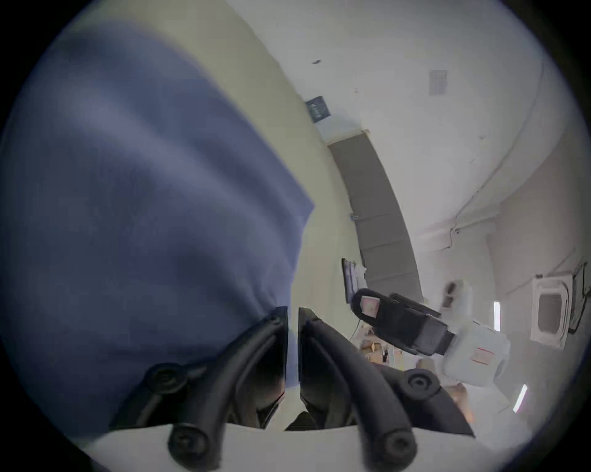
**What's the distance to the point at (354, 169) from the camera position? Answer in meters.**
I'd estimate 0.982 meters.

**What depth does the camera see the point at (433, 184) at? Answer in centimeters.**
It's roughly 180.4 centimeters from the lens.

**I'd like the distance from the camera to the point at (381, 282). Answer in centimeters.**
Around 76.5 centimeters.

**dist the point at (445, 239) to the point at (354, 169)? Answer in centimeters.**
That's roughly 545.7 centimeters.

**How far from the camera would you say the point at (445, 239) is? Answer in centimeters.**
The camera is 420.3 centimeters from the point at (445, 239).

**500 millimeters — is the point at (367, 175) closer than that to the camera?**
no

